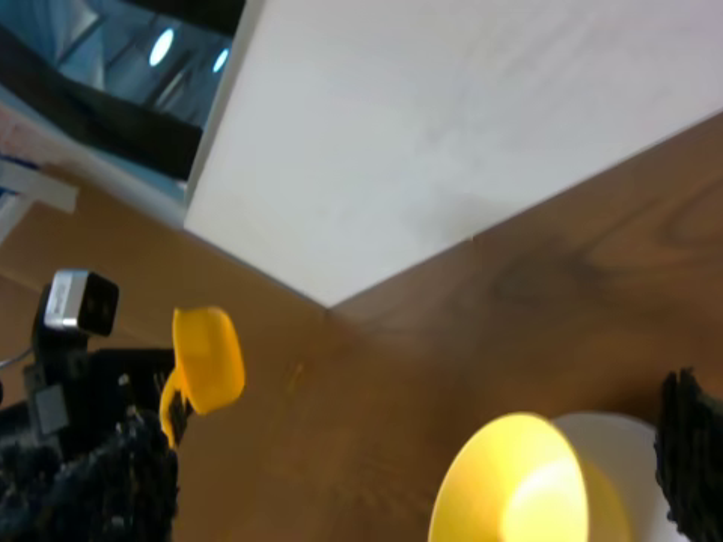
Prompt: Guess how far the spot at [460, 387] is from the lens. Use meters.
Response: 0.497 meters, roughly.

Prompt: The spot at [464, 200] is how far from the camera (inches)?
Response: 23.3 inches.

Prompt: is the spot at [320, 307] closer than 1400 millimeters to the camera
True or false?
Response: true

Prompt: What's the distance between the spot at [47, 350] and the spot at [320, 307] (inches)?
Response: Looks like 30.6 inches.

